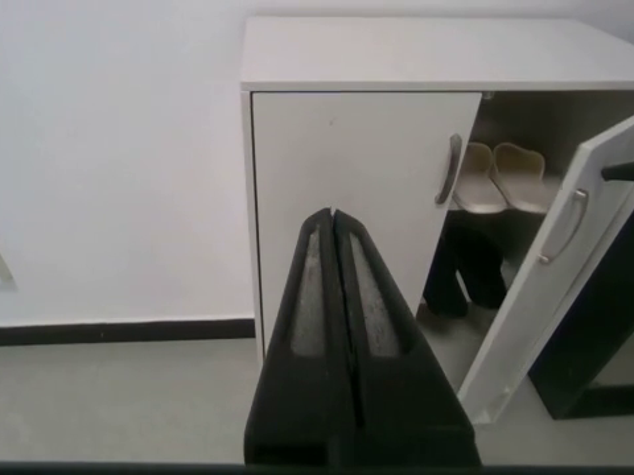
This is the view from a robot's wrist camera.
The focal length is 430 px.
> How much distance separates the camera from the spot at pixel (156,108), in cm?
About 73.2 centimetres
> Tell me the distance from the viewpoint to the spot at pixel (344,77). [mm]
About 454 millimetres
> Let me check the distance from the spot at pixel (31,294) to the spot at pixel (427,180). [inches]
About 36.7 inches
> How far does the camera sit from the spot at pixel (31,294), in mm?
About 972 millimetres
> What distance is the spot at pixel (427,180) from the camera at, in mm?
About 542 millimetres
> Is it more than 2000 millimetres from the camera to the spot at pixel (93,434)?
No
